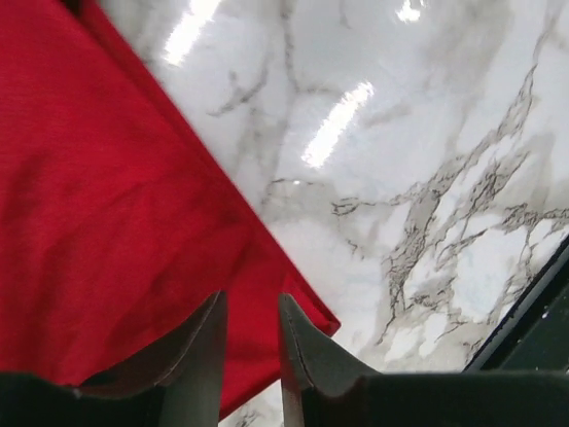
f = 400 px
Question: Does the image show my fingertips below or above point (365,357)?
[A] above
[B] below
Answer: A

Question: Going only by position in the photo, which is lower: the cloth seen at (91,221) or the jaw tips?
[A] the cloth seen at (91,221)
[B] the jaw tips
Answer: B

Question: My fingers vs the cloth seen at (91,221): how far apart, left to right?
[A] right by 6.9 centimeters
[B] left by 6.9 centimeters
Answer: B

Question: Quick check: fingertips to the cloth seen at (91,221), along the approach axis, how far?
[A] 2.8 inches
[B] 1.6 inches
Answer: B

